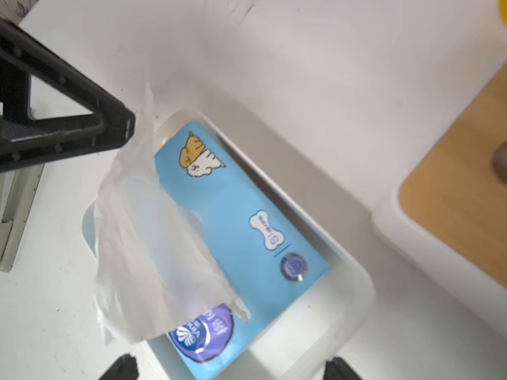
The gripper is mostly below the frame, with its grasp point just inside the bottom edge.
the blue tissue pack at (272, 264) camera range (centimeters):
15.3
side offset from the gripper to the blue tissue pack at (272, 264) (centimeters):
2.6 right
